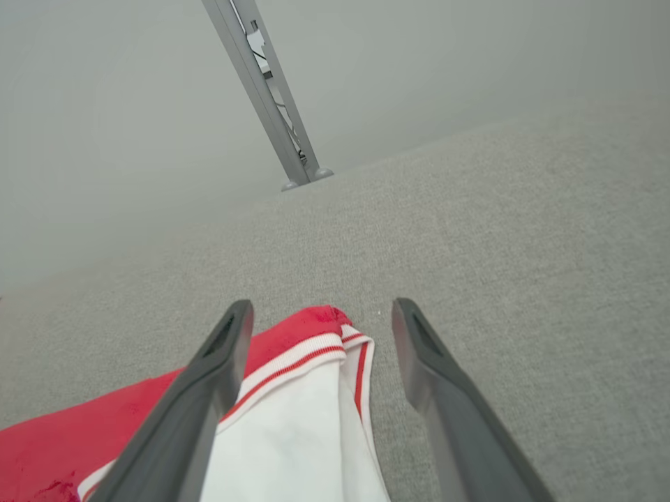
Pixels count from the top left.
Tell me whether pixel (1, 309) is closer to the camera than pixel (623, 464). Reply YES or NO. NO.
Order pixel (480, 79) and pixel (442, 231) by distance to the camera: which is closest? pixel (442, 231)
which one closer to camera, pixel (497, 273) or pixel (377, 411)? pixel (377, 411)
distance from camera to pixel (198, 70) (millimetres)? Digits only. 558
Please give distance of pixel (480, 79) from pixel (623, 464). Answer in millimetres. Digits only. 591
